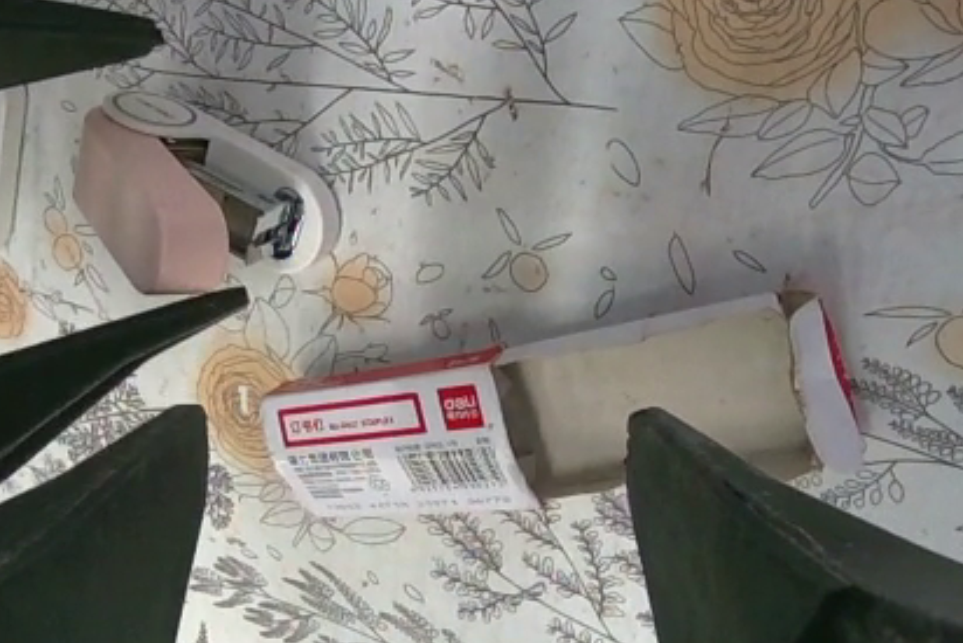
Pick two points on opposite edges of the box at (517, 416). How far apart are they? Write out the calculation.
True size ≈ 13.6 cm
Endpoints: (270, 445), (845, 378)
Apparent size = √((845 − 270)² + (445 − 378)²) = 579 px
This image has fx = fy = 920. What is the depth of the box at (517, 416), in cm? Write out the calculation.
Distance = focal length × true size / apparent size = 920 × 13.6 / 579 = 21.6 cm
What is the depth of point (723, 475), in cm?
10.7
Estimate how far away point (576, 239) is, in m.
0.203
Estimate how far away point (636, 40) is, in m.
0.185
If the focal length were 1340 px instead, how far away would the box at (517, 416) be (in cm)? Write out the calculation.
Distance = focal length × true size / apparent size = 1340 × 13.6 / 579 = 31.5 cm
